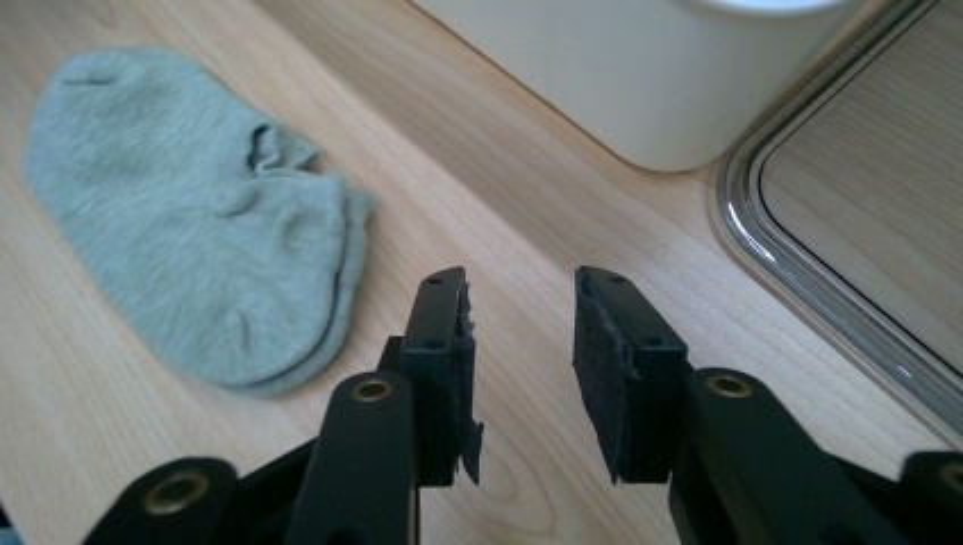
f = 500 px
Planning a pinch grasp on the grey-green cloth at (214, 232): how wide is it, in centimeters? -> 8.3 cm
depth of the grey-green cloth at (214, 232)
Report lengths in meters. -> 0.168 m
